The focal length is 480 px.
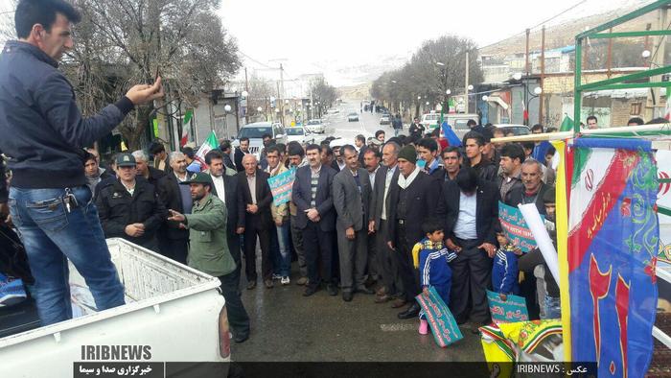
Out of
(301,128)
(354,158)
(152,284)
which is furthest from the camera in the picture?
(301,128)

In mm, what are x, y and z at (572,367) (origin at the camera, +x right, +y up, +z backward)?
(1294, -975, -2604)

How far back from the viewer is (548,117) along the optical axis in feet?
87.5

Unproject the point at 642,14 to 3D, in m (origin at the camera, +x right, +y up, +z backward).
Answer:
(1.36, 0.77, -2.12)

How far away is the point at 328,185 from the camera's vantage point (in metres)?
6.19

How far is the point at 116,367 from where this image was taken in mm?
2160

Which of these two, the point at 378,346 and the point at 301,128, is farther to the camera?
the point at 301,128

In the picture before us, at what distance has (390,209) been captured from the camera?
5.59m

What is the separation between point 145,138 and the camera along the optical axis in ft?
79.3

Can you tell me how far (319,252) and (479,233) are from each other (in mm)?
2283

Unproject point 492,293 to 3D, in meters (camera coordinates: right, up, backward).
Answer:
(1.59, -1.06, -4.85)

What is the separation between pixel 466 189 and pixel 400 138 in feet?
15.6

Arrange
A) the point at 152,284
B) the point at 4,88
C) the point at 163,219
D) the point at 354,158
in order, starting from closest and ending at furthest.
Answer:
the point at 4,88 → the point at 152,284 → the point at 163,219 → the point at 354,158

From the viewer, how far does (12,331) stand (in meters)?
2.97

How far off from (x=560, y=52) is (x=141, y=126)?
25186 millimetres

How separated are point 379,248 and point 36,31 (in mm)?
4661

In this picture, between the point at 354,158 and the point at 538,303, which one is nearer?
the point at 538,303

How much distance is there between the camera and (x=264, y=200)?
643 cm

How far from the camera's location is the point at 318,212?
6066mm

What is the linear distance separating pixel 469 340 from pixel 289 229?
2.97 metres

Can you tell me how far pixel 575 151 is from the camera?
245 cm

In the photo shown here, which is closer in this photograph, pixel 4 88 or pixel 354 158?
pixel 4 88

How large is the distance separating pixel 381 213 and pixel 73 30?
15.7 metres
